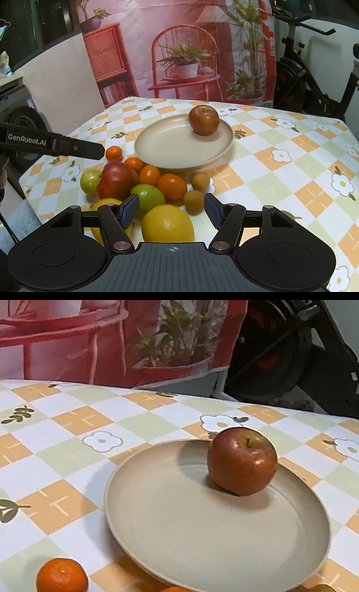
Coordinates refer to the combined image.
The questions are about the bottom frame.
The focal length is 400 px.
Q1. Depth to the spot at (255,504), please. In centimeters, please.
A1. around 37.0cm

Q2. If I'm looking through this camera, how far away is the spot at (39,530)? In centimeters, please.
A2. around 31.3cm

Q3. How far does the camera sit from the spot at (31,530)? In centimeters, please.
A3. around 31.2cm

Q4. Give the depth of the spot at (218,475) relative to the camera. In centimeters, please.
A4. around 36.4cm

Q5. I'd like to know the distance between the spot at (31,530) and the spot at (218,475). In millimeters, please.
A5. around 174mm

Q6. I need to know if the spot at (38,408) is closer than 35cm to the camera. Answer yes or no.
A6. no

